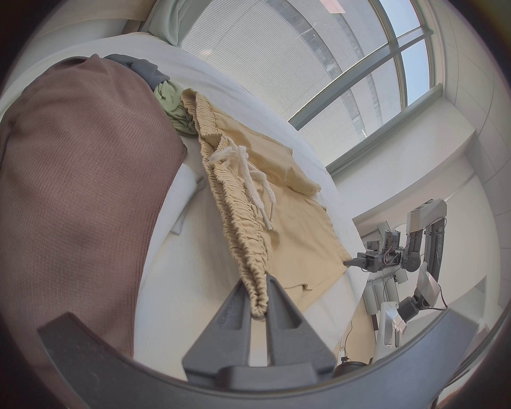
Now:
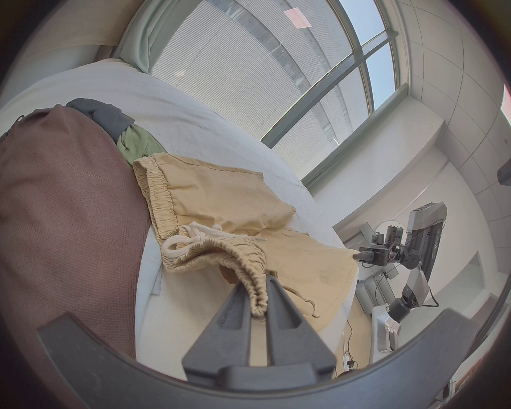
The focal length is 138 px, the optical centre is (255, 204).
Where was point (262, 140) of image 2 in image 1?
[289, 121]
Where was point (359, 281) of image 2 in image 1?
[368, 280]
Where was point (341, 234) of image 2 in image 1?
[359, 228]
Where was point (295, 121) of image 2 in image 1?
[325, 105]
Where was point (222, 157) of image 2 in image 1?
[252, 126]
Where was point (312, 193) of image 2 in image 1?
[335, 181]
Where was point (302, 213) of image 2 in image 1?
[325, 195]
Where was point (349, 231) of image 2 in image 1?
[367, 227]
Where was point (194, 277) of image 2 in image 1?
[220, 224]
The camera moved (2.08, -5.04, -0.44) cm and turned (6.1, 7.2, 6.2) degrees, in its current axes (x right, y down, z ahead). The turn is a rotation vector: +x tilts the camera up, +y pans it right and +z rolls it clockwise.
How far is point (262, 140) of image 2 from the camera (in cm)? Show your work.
In image 1: (289, 121)
Lens distortion: too large to triangulate
Depth ≈ 152.2 cm
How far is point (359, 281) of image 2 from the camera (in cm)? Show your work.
In image 1: (368, 280)
Lens distortion: too large to triangulate
Depth ≈ 190.2 cm
